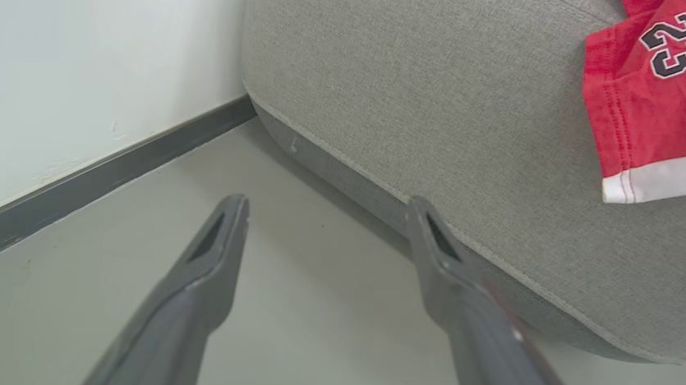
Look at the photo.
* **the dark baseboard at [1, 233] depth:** 38.4 cm
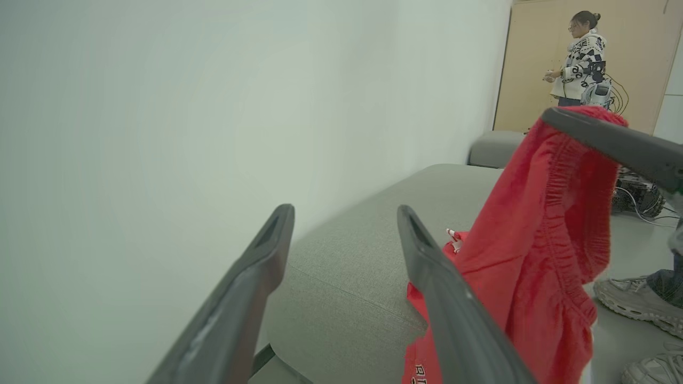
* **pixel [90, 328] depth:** 35.1 cm
